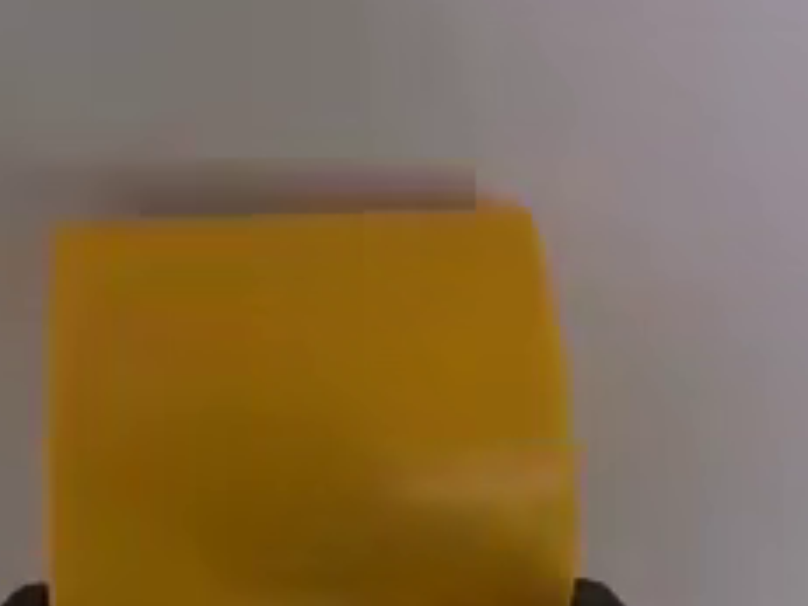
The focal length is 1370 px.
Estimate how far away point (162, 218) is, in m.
0.097
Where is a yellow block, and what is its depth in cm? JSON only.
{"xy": [309, 422], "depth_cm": 8.2}
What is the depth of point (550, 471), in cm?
8.3
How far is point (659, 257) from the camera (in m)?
0.100
